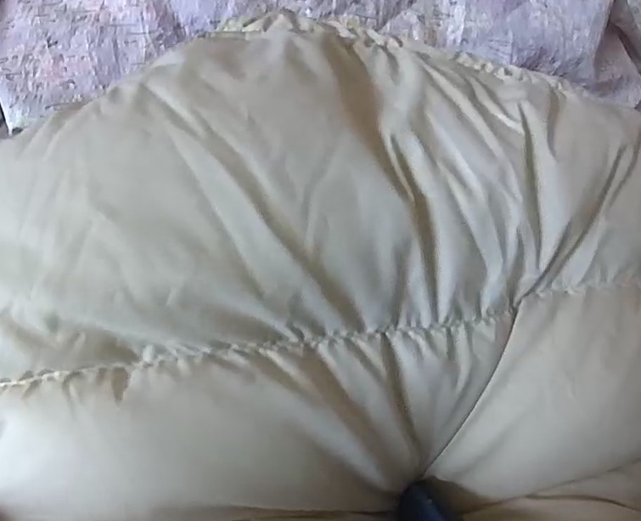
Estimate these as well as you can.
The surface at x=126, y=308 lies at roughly 8.5 cm from the camera.
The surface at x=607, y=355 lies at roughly 9.8 cm from the camera.
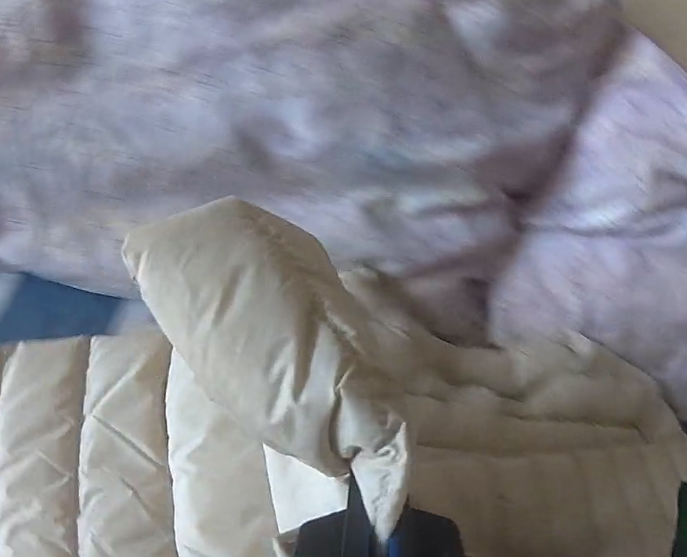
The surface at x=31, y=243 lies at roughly 32.3 cm from the camera.
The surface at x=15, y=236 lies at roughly 31.9 cm from the camera.
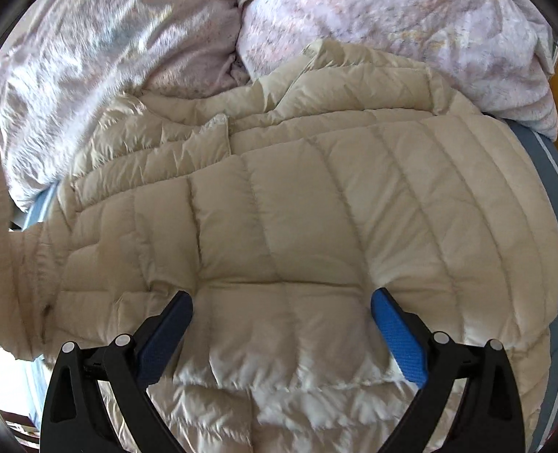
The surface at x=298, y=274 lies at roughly 12.9 cm from the camera.
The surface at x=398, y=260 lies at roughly 12.0 cm from the camera.
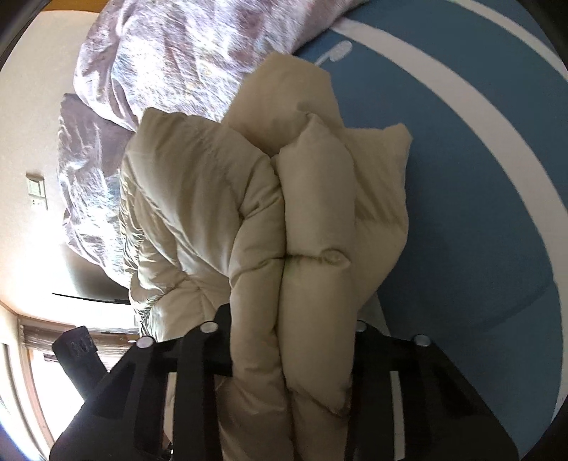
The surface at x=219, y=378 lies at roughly 6.5 cm from the camera.
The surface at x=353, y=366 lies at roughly 6.3 cm from the camera.
